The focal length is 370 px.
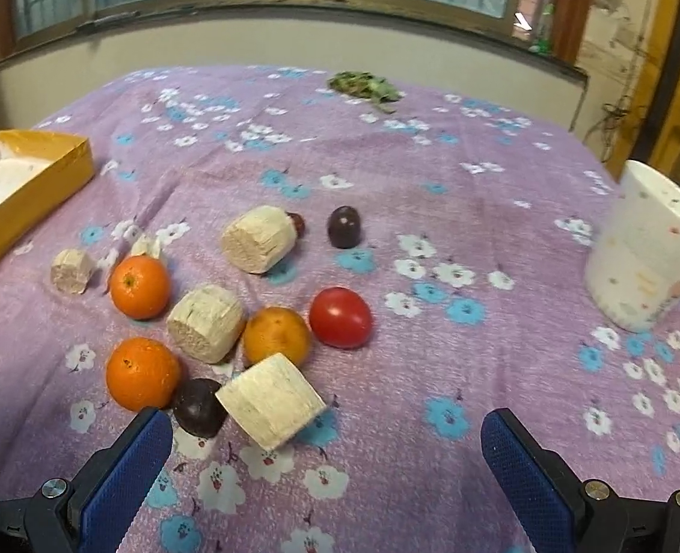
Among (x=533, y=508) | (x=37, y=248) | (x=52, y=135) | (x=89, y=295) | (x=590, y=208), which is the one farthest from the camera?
(x=590, y=208)

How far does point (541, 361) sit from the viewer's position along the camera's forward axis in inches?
7.58

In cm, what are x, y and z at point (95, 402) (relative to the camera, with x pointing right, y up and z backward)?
(-12.0, -6.0, -14.5)

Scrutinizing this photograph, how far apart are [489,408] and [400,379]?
0.050 m

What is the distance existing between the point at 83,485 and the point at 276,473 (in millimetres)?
94

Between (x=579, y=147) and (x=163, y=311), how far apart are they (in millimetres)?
639

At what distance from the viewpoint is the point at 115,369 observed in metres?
0.134

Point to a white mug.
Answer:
(646, 250)

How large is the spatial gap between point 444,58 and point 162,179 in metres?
1.131

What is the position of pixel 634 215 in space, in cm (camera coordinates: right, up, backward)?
(19.6, 4.4, -18.7)

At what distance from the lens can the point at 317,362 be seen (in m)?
0.181

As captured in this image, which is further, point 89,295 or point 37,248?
point 37,248

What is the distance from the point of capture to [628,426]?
6.33 inches

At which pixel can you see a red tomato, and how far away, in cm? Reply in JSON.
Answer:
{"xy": [341, 318], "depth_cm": 17.6}

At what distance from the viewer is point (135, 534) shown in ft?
0.350

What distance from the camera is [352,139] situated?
37.3 cm

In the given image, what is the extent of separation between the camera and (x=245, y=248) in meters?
0.207

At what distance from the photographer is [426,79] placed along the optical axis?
3.657 feet

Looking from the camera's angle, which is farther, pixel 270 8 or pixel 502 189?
pixel 270 8
